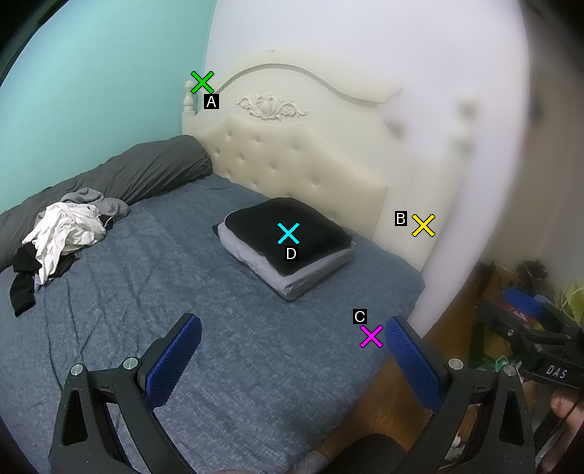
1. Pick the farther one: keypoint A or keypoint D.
keypoint A
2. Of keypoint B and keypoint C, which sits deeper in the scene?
keypoint B
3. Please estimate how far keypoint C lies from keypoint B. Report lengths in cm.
36 centimeters
